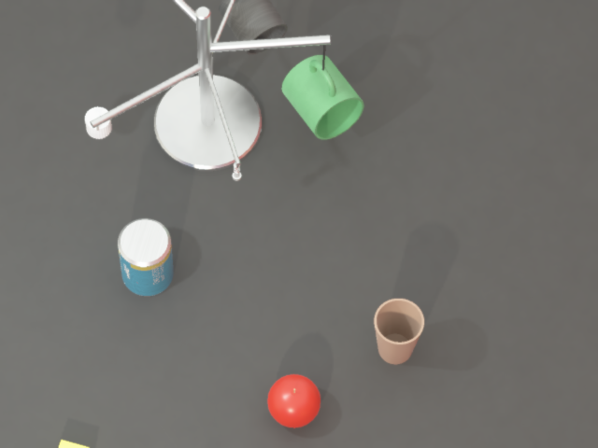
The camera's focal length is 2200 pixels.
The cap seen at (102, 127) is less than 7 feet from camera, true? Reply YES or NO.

NO

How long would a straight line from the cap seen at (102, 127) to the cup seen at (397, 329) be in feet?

1.7

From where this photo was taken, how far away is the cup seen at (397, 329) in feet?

10.2

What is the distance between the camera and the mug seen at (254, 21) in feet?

10.3

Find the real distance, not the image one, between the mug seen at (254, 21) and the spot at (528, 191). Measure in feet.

1.6

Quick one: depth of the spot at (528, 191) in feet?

10.6

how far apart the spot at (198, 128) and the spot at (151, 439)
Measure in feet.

1.6

